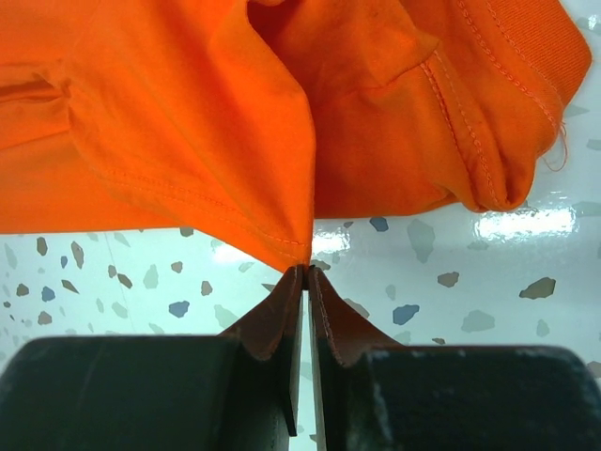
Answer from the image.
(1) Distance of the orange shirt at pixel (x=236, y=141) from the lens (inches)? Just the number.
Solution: 6.5
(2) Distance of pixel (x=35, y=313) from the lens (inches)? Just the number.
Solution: 12.3
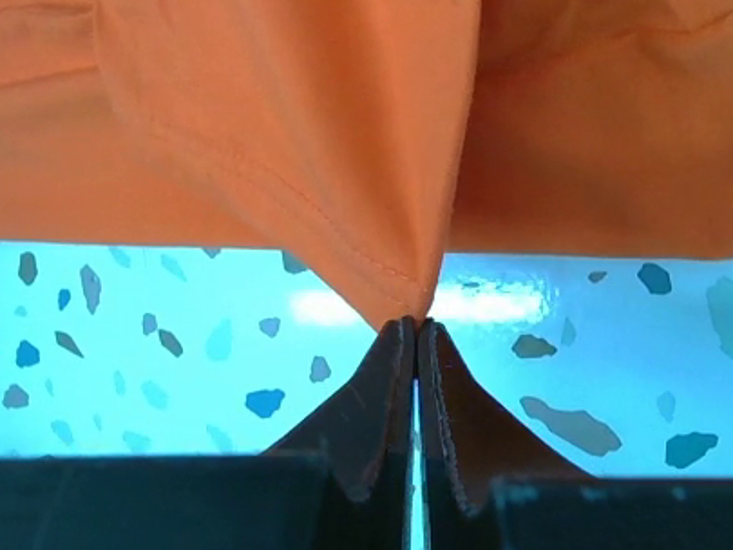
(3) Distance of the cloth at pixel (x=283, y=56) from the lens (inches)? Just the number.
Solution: 7.4
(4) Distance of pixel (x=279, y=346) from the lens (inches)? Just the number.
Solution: 10.2
